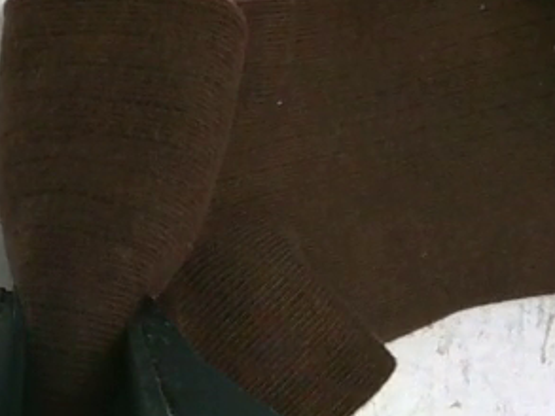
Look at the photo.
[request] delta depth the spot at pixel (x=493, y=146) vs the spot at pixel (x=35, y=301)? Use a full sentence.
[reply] Measured from the camera, the spot at pixel (x=493, y=146) sits behind the spot at pixel (x=35, y=301) by 0.075 m.
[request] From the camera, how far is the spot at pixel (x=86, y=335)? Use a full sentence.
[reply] The camera depth at the spot at pixel (x=86, y=335) is 0.125 m.
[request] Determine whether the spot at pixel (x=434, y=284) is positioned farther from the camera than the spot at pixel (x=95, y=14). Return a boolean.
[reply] True
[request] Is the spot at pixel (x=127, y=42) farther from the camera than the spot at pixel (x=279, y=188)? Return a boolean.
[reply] False
